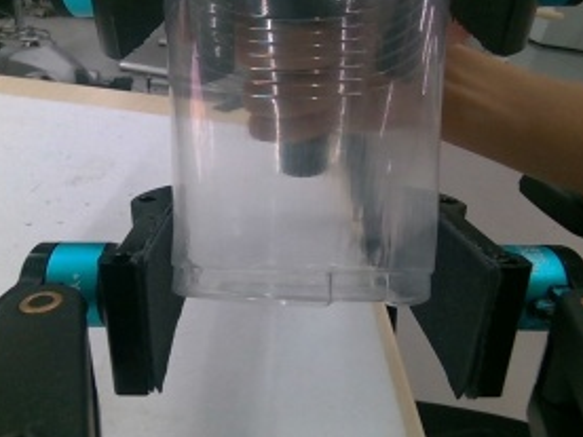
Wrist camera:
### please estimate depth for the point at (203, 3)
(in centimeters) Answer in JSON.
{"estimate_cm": 8.3}

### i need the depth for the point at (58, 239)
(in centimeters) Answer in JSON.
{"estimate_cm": 28.4}

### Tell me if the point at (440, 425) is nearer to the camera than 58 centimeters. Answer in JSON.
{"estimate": true}

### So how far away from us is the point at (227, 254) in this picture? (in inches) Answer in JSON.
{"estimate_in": 3.4}

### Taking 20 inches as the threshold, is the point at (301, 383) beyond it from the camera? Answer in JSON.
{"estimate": false}

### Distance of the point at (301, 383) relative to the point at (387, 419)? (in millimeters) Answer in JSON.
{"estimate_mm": 43}

